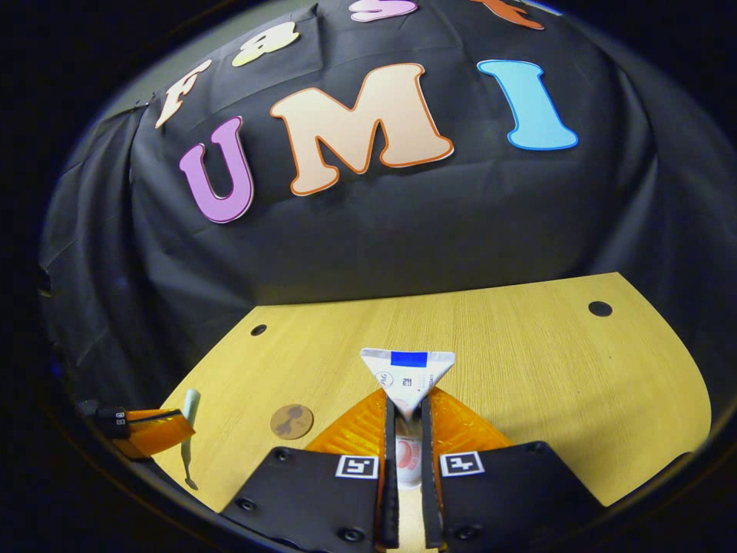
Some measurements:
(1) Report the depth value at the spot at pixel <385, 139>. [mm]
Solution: Around 430 mm.
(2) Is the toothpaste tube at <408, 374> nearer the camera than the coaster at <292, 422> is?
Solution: Yes.
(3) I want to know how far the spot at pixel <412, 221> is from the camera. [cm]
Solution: Around 51 cm.
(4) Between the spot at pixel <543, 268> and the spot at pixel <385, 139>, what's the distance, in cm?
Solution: Around 49 cm.
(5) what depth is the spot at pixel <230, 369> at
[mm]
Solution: Around 509 mm.
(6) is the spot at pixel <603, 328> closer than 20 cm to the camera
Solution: No.
